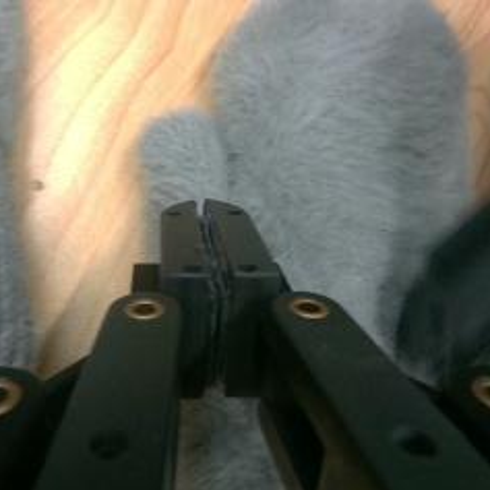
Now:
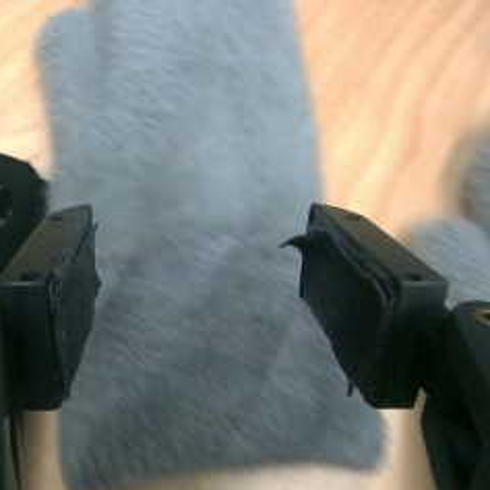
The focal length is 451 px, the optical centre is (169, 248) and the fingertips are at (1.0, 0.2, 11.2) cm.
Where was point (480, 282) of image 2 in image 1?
[189, 169]
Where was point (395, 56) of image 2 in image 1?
out of view
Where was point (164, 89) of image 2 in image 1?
out of view
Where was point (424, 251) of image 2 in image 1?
[143, 142]
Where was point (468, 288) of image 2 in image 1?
[176, 177]
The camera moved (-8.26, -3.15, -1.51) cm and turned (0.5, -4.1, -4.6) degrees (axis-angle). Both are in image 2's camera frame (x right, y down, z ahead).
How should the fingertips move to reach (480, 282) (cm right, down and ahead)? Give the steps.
Same point in image 1: (189, 169)
Lens distortion: small
With the camera's turn undone = (189, 169) rotated by (-0.5, 4.1, 4.6) degrees = (228, 176)
Disparity in x = 228 - 480 = -252 px
Pixels from centre = 228 - 169 = 59 px
Depth = (focal length * move right - pixels from centre * move ahead) / disparity = (451 * (-8.26) - 59 * (-1.51)) / (-252) = (-3725.26 - (-89.09)) / (-252) = -3636.17 / (-252) = 14.4 cm
Right of the camera = (x - centre x) * depth / focal length = (480 - 169) * 14.4 / 451 = 9.9 cm
Down from the camera = (y - centre y) * depth / focal length = (282 - 248) * 14.4 / 451 = 1.1 cm
From the fingertips = (right, down, depth) - fingertips = (9.9, 1.1, 14.4) - (1.0, 0.2, 11.2) = (8.9, 0.9, 3.2) cm
If I closed now, would that point be between the fingertips? no
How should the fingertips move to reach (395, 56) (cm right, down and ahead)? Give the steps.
Same point in image 1: out of view, so can't triangulate
Estimated depth: about 20.0 cm
Right of the camera = (x - centre x) * depth / focal length = (395 - 169) * 20.0 / 451 = 10.0 cm
Down from the camera = (y - centre y) * depth / focal length = (56 - 248) * 20.0 / 451 = -8.5 cm
From the fingertips = (right, down, depth) - fingertips = (10.0, -8.5, 20.0) - (1.0, 0.2, 11.2) = (9.0, -8.7, 8.8) cm
If I closed now, would that point be between the fingertips? no
